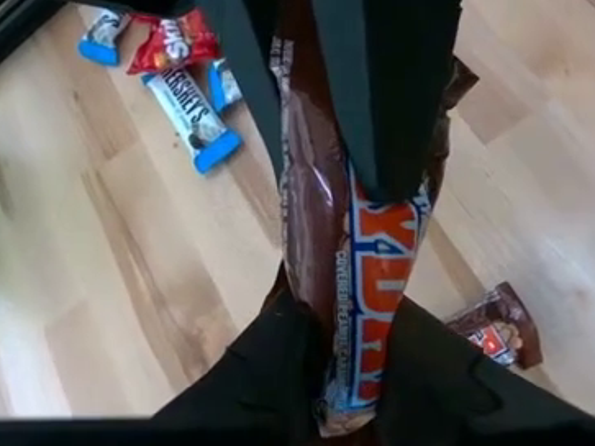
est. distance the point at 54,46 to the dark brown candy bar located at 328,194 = 16 in
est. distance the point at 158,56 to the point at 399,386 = 13 in
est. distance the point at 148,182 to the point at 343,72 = 12 in
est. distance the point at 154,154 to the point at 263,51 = 11 in
